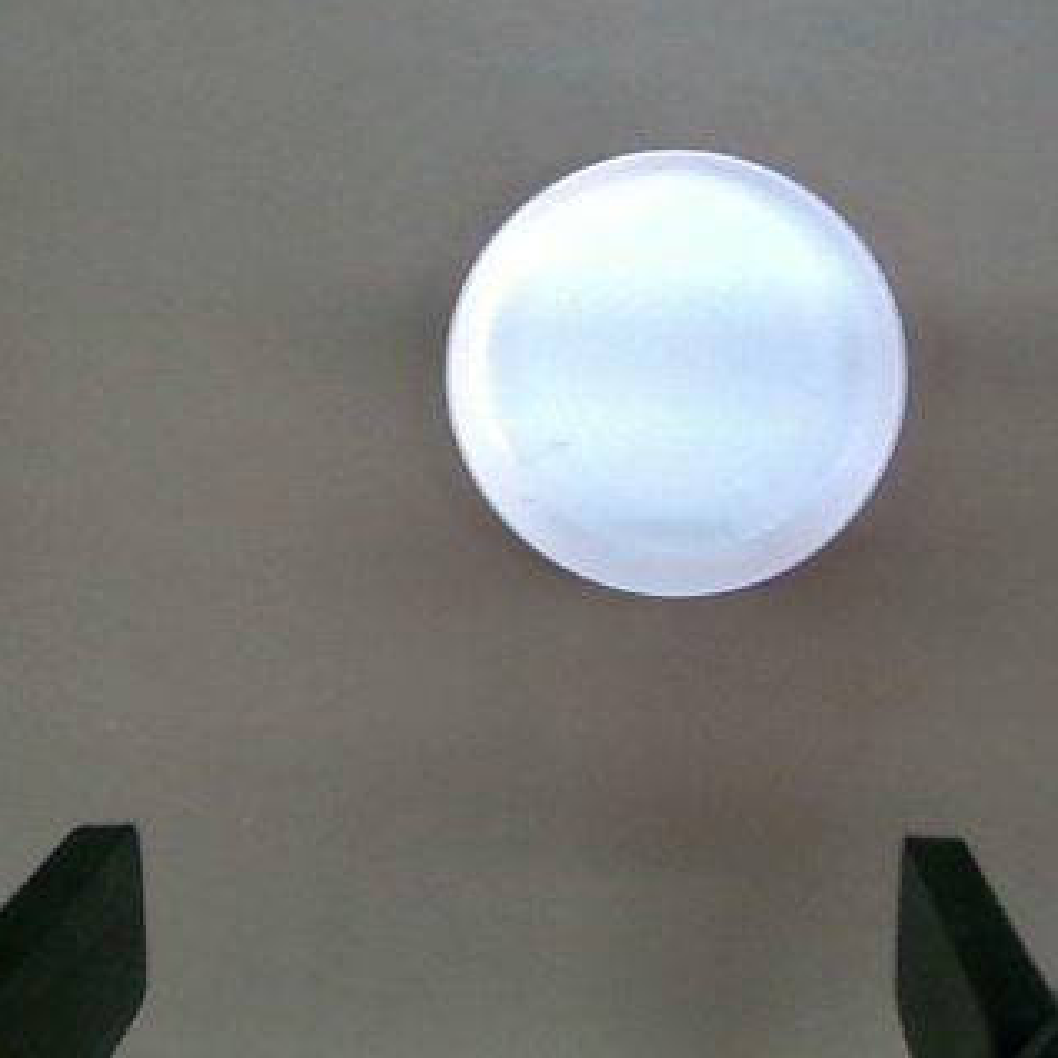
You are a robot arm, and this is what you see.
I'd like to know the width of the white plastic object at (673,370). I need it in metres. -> 0.186 m or so.
